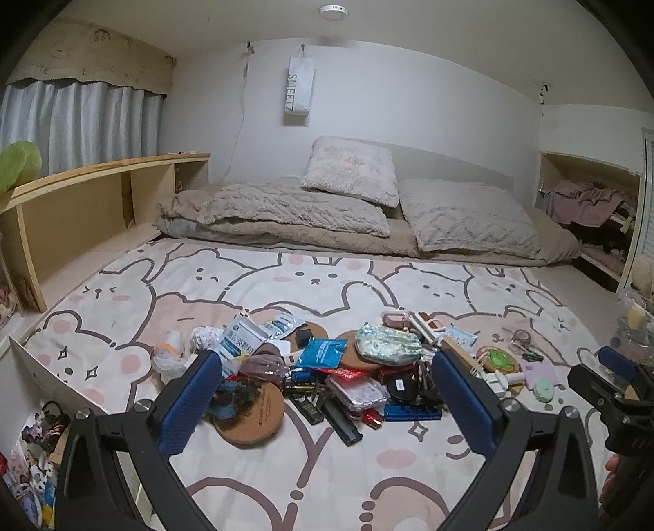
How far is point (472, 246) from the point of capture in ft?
2.72

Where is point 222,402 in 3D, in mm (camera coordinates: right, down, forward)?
(-121, 145, 256)

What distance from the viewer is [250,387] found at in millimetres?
274

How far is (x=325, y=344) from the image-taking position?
14.74 inches

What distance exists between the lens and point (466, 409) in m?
0.07

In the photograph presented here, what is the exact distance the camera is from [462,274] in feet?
2.37

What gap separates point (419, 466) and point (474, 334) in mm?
335

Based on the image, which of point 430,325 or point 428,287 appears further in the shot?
point 428,287

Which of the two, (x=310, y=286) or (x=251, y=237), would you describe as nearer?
(x=310, y=286)

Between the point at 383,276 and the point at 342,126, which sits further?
the point at 342,126

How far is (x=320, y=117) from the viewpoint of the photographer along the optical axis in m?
1.02

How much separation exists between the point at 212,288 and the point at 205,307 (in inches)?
3.07

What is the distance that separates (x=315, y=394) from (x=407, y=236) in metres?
0.69

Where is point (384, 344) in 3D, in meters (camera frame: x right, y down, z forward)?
(0.089, 0.096, 0.358)

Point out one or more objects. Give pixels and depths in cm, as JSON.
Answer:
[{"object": "bunny-print rug", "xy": [311, 286], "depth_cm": 60.7}]

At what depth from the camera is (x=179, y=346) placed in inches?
12.79

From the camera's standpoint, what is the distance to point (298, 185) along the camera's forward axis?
36.97 inches

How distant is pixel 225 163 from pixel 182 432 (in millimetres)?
1314
